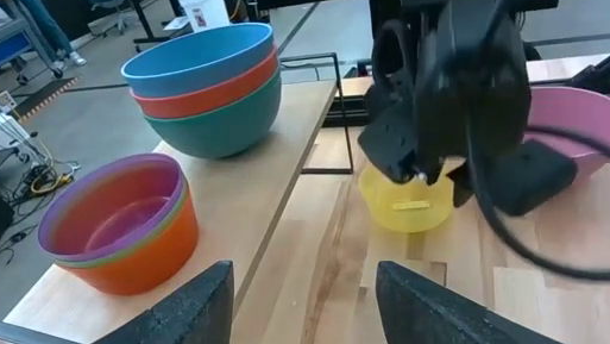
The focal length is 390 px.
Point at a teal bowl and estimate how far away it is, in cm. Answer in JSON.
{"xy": [211, 135], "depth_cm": 36.1}
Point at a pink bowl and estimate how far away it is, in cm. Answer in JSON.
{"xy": [578, 110], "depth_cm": 46.2}
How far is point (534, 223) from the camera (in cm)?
42.7
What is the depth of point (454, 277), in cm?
40.4
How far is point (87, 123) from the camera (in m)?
3.358
